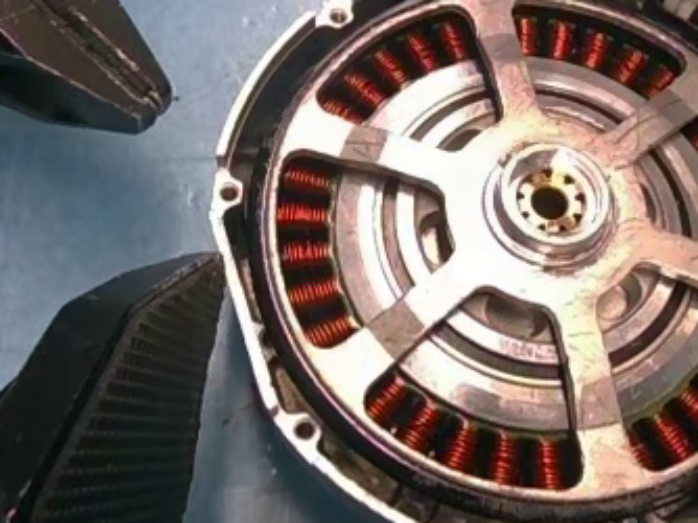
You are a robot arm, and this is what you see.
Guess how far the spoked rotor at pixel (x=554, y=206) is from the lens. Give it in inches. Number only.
5
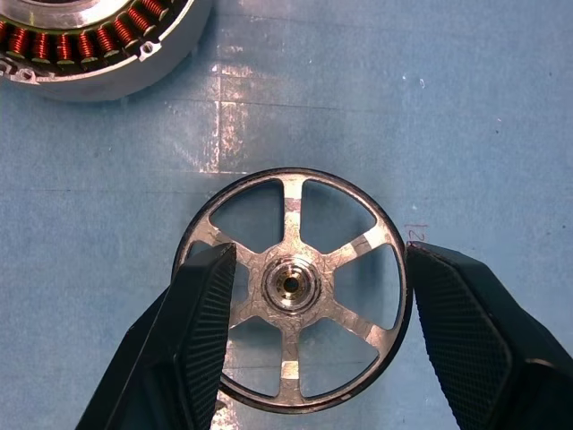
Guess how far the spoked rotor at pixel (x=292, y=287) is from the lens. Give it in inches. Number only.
4
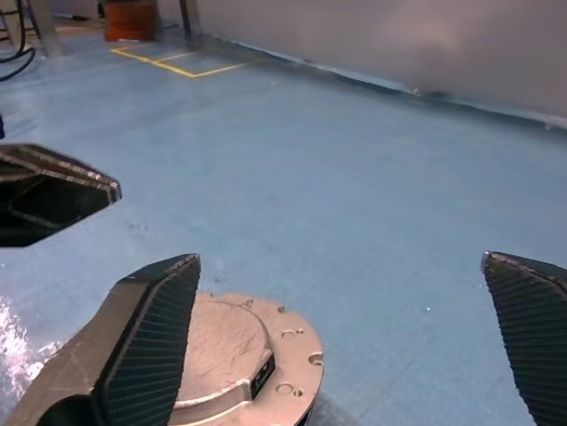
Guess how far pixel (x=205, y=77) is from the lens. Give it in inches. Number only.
28
